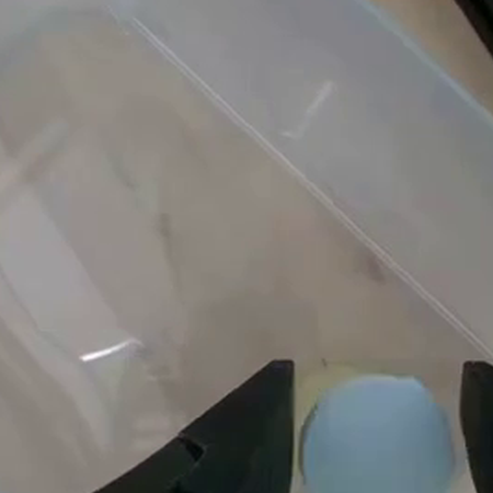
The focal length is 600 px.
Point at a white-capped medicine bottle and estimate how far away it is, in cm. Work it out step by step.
Position in the image: (376, 457)
Opposite edges: (297, 449), (453, 449)
Size in the image = 453 - 297 = 156 px
Real size ≈ 2.5 cm
Depth = focal length · real size / size in the image = 600 · 2.5 / 156 = 9.6 cm
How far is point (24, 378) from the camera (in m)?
0.16
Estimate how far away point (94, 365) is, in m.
0.16
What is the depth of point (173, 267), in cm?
16.7
